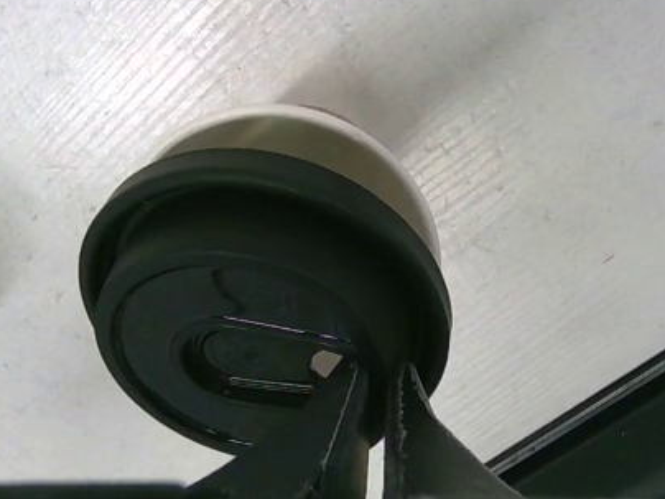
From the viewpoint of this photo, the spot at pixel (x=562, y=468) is 30.9 cm away.
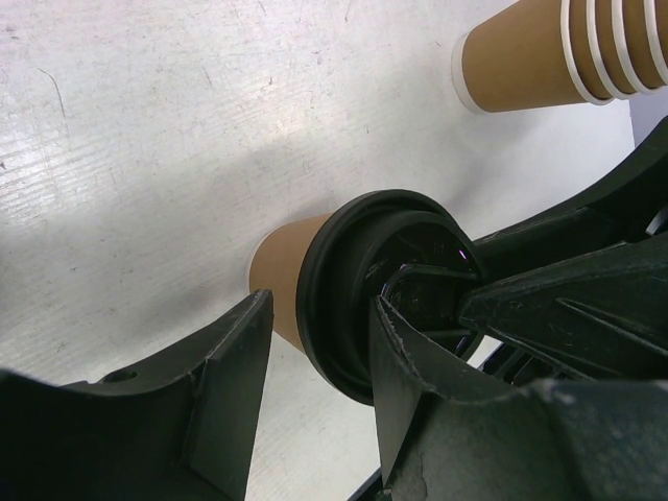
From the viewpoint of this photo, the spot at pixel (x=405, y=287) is 15.2 cm away.
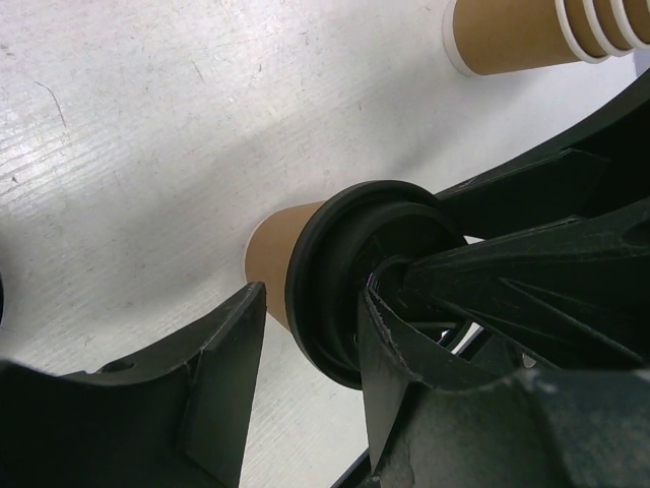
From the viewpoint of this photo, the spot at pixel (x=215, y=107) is 21.4 cm away.
